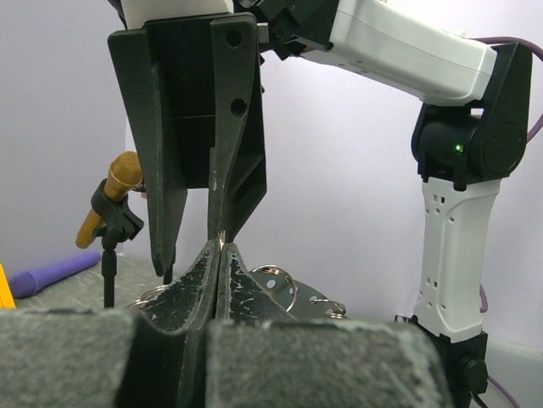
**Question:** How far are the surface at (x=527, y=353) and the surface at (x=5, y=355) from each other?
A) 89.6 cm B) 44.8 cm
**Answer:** A)

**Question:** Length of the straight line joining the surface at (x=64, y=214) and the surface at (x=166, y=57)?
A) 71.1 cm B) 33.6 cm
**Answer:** A)

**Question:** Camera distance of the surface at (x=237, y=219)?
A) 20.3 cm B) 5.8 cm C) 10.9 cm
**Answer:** A)

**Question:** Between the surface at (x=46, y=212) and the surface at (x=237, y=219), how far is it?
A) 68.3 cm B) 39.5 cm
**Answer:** A)

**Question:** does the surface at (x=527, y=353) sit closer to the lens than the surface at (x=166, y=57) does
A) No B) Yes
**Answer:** A)

